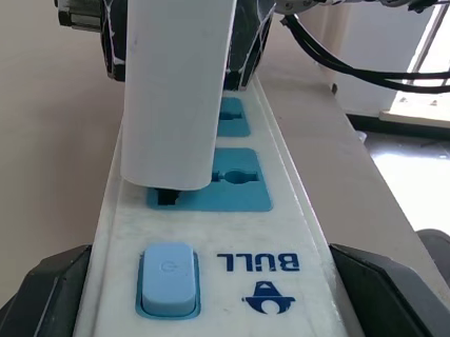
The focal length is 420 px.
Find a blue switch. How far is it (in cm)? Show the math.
Location: (169, 272)
Edge pixels: (139, 280), (197, 280)
Apparent size = 197 - 139 = 58 px
Real size ≈ 1.2 cm
Distance from the camera = focal length * real size / apparent size = 420 * 1.2 / 58 = 8.7 cm
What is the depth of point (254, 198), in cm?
11.1
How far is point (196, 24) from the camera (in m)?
0.081
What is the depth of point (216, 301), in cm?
8.5
